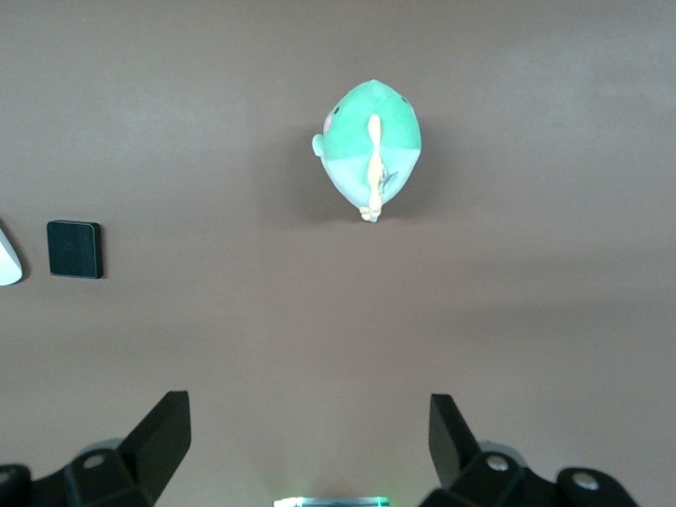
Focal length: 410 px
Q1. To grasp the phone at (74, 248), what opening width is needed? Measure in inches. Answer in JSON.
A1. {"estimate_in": 3.1}

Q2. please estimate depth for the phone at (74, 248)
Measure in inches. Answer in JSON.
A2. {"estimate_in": 23.7}

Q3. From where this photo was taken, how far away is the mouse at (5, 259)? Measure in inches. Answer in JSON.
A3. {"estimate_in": 24.0}

